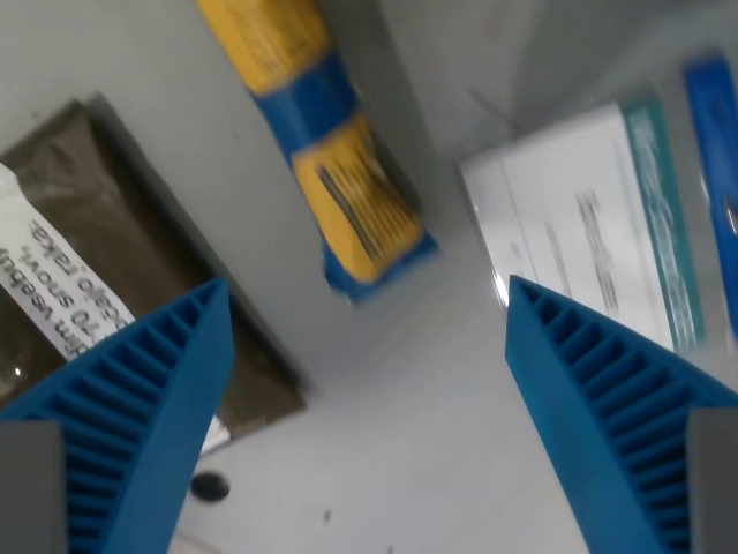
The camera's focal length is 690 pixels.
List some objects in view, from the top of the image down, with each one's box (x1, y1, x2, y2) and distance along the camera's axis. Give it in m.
- yellow and blue tube: [198, 0, 437, 301]; 0.208 m
- brown plastic package: [0, 104, 303, 439]; 0.249 m

